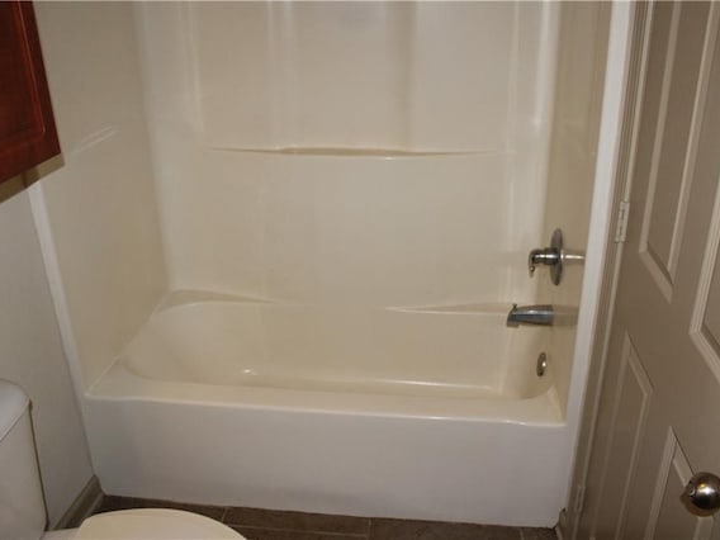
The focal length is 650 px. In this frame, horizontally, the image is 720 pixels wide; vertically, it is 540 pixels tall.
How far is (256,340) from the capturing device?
2411 mm

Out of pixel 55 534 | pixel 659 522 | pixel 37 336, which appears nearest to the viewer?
pixel 659 522

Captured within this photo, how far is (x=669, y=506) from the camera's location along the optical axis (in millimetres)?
1052

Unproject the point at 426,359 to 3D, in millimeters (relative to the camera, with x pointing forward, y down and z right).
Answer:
(2348, 324, 241)

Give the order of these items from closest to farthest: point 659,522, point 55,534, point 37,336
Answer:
1. point 659,522
2. point 55,534
3. point 37,336

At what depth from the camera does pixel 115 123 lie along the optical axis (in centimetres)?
196

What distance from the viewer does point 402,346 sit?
2.35m

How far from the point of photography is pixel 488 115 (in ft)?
6.97

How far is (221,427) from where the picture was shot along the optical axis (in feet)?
5.91

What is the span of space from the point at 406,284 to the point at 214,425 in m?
0.87

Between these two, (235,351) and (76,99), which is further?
(235,351)

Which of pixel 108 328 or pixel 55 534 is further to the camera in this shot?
pixel 108 328

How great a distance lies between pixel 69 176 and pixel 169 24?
0.71 metres

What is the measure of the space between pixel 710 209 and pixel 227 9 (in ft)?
5.53

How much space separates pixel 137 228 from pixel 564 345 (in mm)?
1386

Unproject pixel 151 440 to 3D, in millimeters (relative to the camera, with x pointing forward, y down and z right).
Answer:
(1862, 488, -597)

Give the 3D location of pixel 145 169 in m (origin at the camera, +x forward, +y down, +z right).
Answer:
(2.20, -0.34, -0.73)

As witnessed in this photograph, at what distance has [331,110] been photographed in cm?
220

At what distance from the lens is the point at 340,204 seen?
2255 mm

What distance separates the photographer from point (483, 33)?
2040 mm

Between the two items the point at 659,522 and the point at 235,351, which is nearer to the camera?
the point at 659,522

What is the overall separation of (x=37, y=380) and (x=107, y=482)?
46 centimetres

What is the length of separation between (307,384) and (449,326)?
0.56 metres
